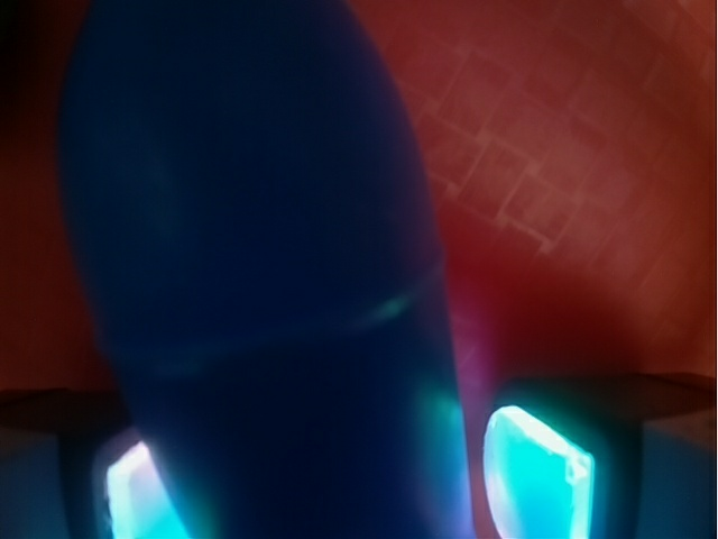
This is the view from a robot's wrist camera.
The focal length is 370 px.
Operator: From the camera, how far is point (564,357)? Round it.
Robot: 3 inches
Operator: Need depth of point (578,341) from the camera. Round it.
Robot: 3 inches
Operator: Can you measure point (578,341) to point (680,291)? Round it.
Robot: 1 inch
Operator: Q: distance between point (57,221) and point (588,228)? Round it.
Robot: 4 inches
